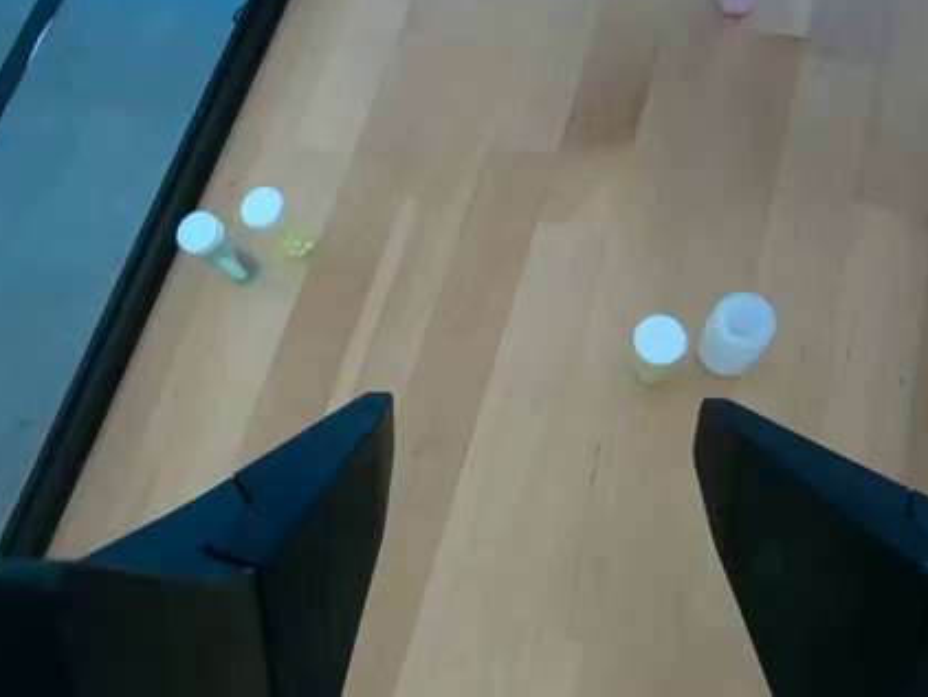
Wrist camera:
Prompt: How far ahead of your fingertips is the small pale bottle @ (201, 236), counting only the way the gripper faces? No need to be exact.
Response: 13 in

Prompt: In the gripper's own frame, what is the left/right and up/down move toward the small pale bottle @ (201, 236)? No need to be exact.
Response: 7 in left / 2 in down

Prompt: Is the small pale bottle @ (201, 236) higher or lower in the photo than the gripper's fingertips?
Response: higher

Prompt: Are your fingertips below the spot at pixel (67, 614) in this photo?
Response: no

